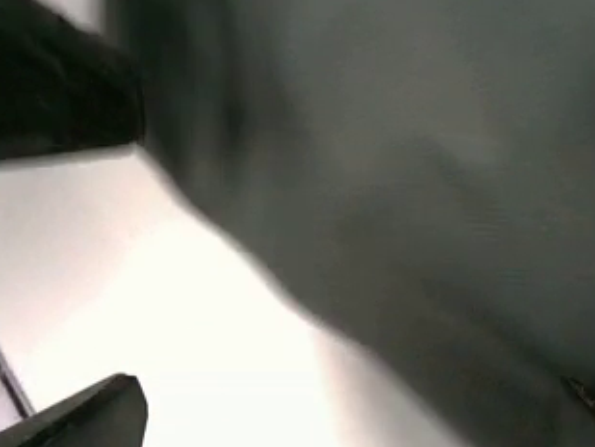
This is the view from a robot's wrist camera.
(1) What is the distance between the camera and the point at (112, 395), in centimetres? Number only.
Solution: 13.3
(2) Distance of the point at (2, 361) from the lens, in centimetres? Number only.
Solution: 38.9
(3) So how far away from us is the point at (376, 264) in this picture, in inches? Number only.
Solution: 6.9
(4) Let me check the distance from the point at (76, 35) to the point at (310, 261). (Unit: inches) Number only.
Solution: 3.5
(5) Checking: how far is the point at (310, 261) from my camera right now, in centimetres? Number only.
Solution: 19.3
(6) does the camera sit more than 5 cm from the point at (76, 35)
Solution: yes
